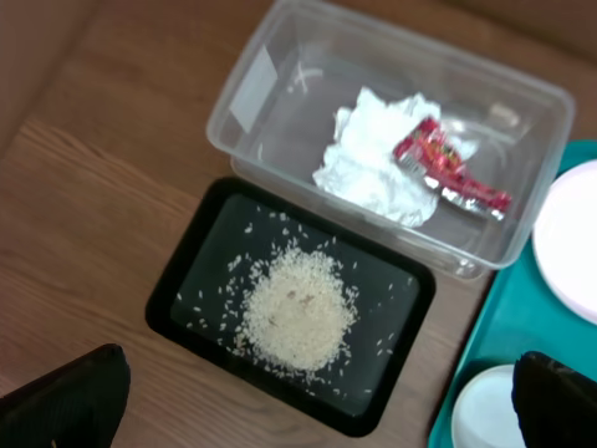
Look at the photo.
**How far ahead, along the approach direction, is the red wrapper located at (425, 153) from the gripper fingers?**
36.9cm

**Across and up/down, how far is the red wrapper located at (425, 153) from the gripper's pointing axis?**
right by 11.4cm, down by 5.4cm

